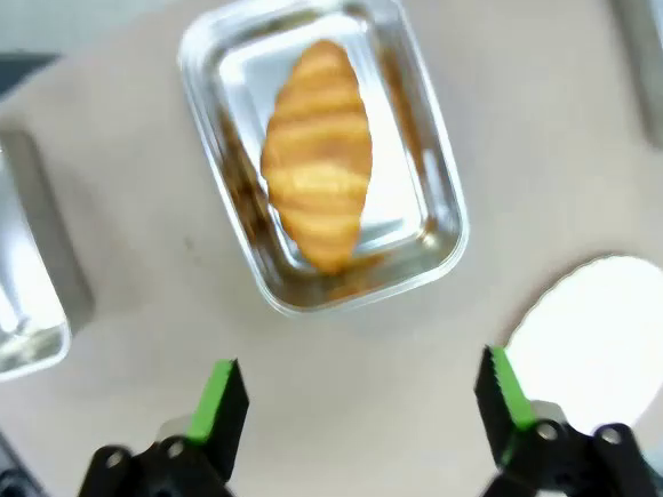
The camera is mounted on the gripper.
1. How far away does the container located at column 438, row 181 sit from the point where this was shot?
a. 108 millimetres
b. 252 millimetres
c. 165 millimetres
b.
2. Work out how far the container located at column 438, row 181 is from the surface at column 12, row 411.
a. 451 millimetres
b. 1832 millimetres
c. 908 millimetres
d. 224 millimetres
a.
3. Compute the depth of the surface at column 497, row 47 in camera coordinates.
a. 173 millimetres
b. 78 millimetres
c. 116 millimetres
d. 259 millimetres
d.
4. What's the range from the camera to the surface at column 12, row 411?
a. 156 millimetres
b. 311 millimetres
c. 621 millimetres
b.
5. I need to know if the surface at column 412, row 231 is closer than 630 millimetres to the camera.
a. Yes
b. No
a.
